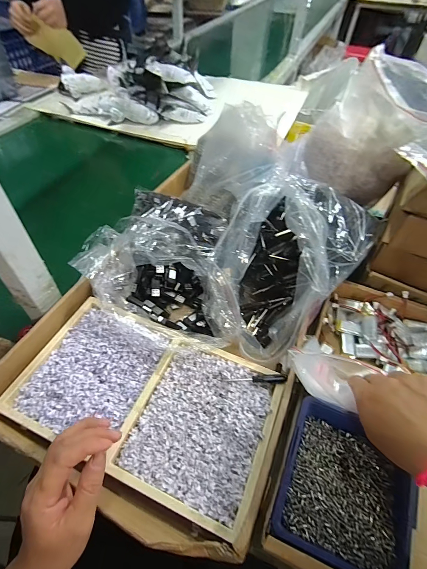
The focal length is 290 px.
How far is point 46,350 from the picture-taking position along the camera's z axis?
39.9 centimetres

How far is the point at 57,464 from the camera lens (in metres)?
0.225

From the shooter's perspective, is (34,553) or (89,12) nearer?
(34,553)

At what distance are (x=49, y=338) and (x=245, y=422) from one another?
29.7 cm

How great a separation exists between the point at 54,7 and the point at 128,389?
1.305 metres

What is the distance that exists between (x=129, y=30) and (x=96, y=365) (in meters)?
2.524

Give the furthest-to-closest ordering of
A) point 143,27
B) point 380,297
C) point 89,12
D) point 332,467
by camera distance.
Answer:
point 143,27 > point 89,12 > point 380,297 > point 332,467

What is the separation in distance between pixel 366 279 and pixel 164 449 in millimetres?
411

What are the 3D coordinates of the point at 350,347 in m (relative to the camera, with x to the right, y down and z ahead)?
(0.207, 0.097, 0.449)

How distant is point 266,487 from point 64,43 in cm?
147.4

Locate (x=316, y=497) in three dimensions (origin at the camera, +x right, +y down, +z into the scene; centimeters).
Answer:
(10.7, 22.3, 29.7)

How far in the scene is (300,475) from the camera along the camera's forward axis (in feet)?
1.006

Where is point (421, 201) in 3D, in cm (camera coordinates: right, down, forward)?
(27.7, -10.9, 41.0)

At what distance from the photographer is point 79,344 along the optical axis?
40.1 cm

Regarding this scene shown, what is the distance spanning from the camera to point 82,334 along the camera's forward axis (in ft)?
1.375

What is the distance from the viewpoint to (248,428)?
1.139 feet

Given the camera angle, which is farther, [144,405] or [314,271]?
[314,271]

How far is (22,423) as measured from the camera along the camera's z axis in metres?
0.340

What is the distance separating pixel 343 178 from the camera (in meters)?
0.534

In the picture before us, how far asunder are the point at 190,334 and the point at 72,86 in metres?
1.131

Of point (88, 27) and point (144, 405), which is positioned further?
point (88, 27)

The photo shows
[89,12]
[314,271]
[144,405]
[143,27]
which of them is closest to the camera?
[144,405]

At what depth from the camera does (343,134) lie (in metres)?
0.517
